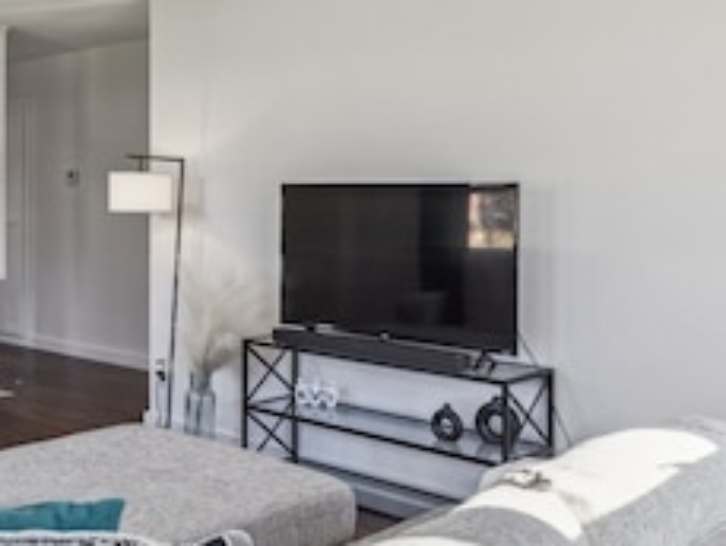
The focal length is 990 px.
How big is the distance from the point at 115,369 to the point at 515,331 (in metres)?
3.92

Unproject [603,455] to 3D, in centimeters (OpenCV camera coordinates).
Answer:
(37, 29, 180)

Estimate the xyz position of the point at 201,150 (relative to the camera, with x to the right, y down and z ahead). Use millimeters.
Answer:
(-868, -651, 5208)

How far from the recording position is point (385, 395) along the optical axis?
467 cm

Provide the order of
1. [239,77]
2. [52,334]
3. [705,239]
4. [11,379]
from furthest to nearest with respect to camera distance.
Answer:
1. [52,334]
2. [11,379]
3. [239,77]
4. [705,239]

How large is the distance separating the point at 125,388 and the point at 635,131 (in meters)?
3.83

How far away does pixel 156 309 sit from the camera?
5489 millimetres

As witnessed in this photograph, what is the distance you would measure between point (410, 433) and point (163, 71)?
2.33m

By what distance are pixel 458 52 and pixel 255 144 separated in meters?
1.16

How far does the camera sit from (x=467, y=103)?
435cm

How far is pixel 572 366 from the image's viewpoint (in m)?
4.18

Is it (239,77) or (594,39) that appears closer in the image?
(594,39)

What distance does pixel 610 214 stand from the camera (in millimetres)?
4051

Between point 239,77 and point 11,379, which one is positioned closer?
point 239,77

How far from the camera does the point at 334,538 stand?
303 cm

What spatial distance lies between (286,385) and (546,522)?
3.60 m

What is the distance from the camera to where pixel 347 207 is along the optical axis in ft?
14.5

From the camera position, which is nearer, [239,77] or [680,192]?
[680,192]

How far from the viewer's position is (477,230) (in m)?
4.11

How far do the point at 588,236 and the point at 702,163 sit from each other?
48 centimetres

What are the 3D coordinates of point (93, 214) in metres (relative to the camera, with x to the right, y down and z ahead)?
(-2.10, -0.45, 7.47)

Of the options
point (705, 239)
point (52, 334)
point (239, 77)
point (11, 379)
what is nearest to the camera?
point (705, 239)

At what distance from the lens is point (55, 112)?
25.3 feet
